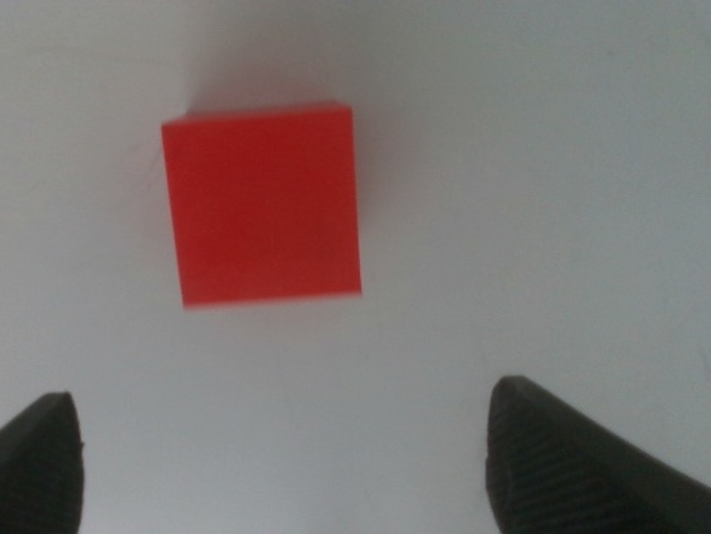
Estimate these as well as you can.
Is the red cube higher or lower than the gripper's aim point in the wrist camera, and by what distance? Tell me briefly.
2.2 cm up in the wrist view.
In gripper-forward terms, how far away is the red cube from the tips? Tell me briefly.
6.7 cm.
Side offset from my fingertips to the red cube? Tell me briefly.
0.6 cm left or so.
